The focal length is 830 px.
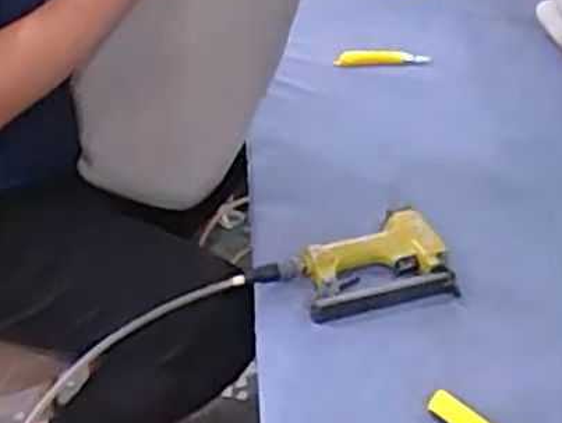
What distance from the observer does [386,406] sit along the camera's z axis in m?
0.825

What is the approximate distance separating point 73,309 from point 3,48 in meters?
0.360

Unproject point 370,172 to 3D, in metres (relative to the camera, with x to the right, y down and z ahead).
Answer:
(0.126, -0.055, 1.177)

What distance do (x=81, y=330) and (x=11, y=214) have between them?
0.192m

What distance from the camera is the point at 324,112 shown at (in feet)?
4.370

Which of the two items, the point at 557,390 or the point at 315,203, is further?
the point at 315,203

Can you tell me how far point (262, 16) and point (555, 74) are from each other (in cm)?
65.2

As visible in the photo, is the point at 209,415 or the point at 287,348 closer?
the point at 287,348

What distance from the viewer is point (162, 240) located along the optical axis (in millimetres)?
1138

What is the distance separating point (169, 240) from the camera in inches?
44.71

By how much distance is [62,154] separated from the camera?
3.764 ft

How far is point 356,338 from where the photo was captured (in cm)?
91.1

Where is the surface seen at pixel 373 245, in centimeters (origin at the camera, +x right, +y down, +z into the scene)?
(11.1, 4.0, 101.1)

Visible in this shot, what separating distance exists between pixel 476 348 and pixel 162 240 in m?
0.447

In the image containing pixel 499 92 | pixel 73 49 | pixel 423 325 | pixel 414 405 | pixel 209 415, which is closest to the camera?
pixel 414 405

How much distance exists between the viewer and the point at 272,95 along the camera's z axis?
1420 millimetres

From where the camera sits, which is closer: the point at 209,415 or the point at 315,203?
the point at 315,203

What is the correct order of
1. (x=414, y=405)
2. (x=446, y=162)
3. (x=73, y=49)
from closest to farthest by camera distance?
(x=414, y=405) < (x=73, y=49) < (x=446, y=162)

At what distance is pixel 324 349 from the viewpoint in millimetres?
885

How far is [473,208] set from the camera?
1.122 metres

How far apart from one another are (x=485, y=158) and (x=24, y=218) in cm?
68.2

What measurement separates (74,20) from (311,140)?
396mm

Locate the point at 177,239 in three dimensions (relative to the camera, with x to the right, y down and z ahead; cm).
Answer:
(-14.0, 3.7, 113.5)
